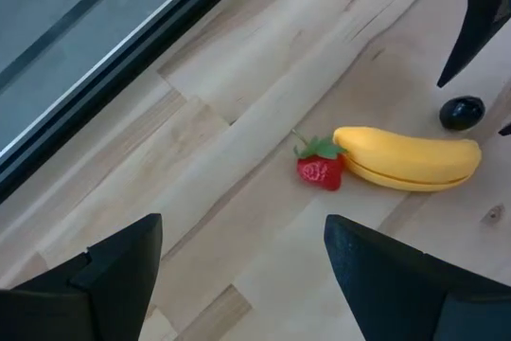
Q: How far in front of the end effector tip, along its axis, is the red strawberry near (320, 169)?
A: roughly 9.8 cm
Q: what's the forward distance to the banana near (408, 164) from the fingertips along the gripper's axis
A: roughly 9.0 cm
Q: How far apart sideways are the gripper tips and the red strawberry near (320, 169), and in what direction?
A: right: 5.9 cm
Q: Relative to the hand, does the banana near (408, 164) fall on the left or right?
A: right
